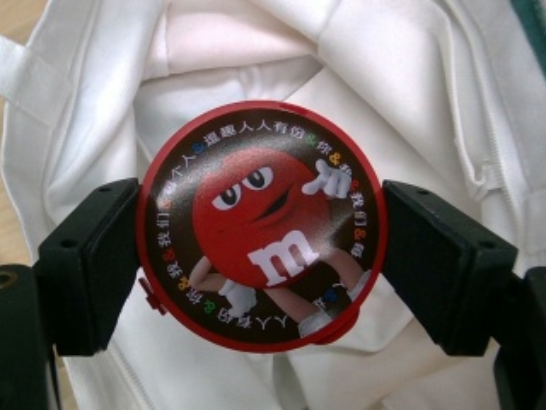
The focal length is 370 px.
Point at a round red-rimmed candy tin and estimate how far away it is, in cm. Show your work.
Position in the image: (261, 209)
Edge pixels: (261, 101), (261, 351)
Apparent size = 351 - 101 = 250 px
Physical size: about 5.5 cm
Distance = focal length * physical size / apparent size = 370 * 5.5 / 250 = 8.1 cm
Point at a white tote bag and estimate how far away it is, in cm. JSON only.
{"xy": [439, 77], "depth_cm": 19.0}
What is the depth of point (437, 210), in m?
0.081
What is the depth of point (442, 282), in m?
0.074
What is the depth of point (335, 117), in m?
0.228
